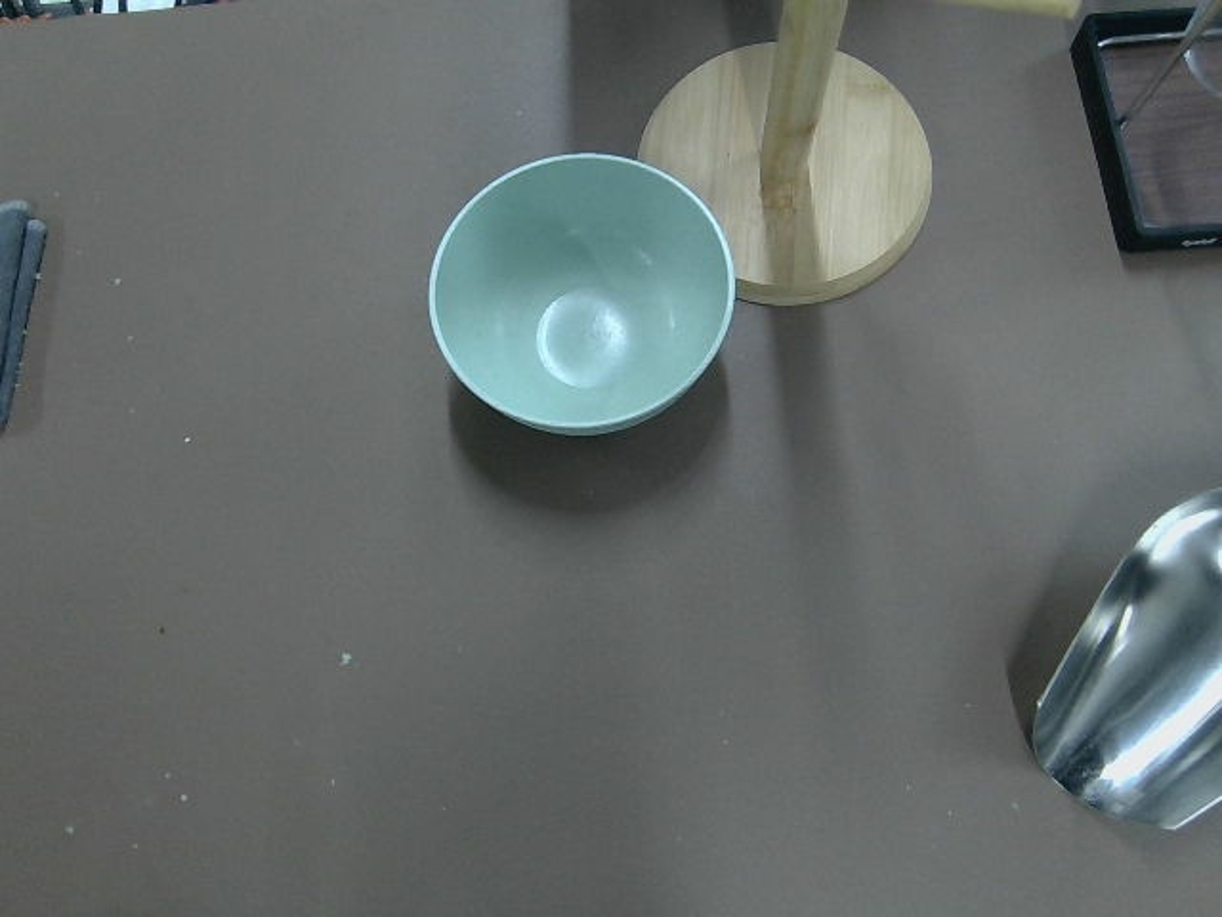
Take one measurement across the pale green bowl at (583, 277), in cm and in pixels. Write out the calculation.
Real size ≈ 13.0 cm
Edges: (481, 191), (682, 392)
Size in the image = √((682 - 481)² + (392 - 191)²) = 284 px
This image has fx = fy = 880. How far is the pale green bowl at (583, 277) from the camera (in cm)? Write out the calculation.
Depth = focal length × real size / size in the image = 880 × 13.0 / 284 = 40.3 cm
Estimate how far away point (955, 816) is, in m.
0.367
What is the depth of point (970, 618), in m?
0.390
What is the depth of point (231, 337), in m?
0.450
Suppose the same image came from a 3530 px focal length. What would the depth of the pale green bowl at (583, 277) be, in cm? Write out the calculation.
Depth = focal length × real size / size in the image = 3530 × 13.0 / 284 = 161.6 cm
